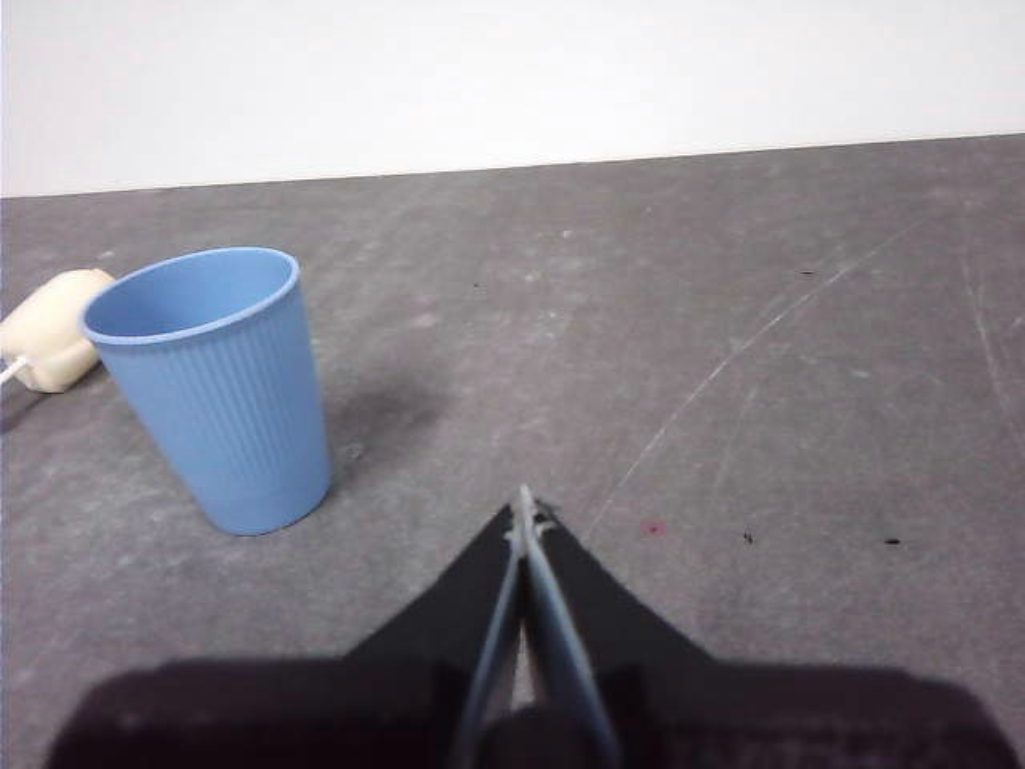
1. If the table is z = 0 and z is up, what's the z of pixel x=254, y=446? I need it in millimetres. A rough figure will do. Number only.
48
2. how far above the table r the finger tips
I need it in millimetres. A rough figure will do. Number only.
120
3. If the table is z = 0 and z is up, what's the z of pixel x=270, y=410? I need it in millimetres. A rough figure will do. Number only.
60
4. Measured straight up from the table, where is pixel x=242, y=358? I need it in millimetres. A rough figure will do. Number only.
88
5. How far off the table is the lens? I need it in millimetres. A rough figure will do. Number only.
214
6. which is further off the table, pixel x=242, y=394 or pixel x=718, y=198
pixel x=242, y=394
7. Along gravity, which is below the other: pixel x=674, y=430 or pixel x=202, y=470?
pixel x=674, y=430
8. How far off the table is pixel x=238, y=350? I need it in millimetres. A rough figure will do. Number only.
92
